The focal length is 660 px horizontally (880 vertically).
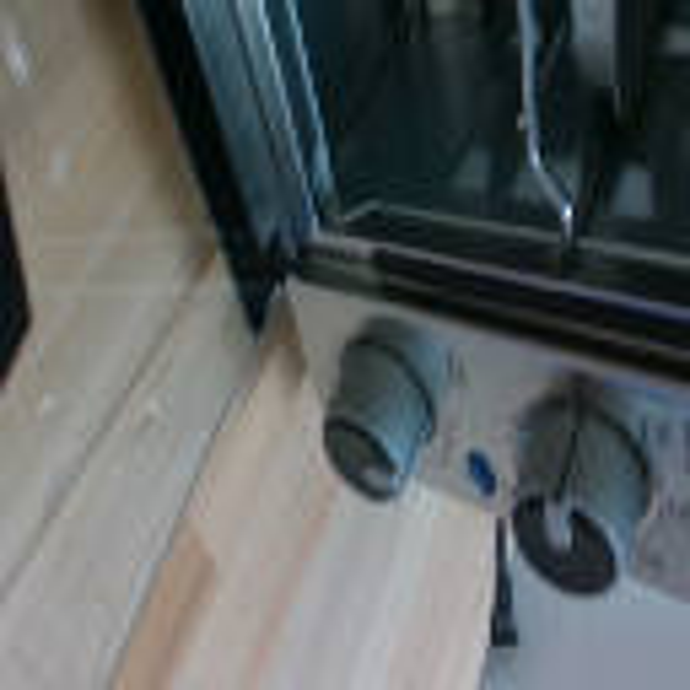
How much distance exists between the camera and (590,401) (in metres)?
0.182

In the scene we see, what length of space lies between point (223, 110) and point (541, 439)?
0.111 meters

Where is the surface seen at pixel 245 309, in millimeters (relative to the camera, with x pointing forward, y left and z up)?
(201, 30, 8)

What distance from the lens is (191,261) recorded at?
0.207m

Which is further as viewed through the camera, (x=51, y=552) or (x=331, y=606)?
(x=331, y=606)

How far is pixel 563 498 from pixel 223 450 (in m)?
0.122

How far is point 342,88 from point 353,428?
3.46 inches

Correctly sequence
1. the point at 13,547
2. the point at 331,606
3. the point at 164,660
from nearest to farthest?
1. the point at 13,547
2. the point at 164,660
3. the point at 331,606

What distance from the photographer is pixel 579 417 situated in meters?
0.184

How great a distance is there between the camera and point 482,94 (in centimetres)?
21.9

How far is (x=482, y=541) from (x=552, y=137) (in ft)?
1.279

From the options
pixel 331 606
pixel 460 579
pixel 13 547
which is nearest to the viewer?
pixel 13 547

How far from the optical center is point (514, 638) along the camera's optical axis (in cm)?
61.1

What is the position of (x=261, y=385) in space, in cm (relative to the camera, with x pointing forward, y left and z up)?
(25.9, 3.3, -1.2)

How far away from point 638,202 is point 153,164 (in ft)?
0.443

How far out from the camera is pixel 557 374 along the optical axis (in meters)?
0.182

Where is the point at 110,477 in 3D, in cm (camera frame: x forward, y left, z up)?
(19.5, 6.8, -2.9)

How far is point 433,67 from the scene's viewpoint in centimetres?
23.2

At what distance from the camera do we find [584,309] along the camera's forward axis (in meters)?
0.176

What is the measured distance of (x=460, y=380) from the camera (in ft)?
0.667

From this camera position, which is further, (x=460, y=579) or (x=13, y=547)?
(x=460, y=579)

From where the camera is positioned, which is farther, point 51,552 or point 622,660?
point 622,660

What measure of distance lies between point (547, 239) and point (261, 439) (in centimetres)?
12.9
